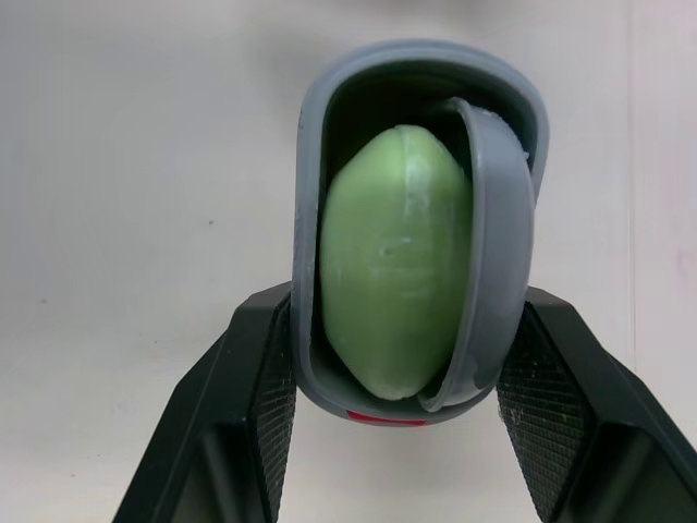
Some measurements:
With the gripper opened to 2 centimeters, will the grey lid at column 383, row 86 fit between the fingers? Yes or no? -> No.
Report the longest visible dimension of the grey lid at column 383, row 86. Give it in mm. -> I make the grey lid at column 383, row 86 about 63 millimeters.
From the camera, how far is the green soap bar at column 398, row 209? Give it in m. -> 0.061 meters, roughly.
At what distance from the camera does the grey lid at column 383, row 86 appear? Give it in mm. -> Maybe 70 millimeters.
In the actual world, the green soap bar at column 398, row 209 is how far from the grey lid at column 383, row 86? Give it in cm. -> Around 2.3 centimeters, point to point.
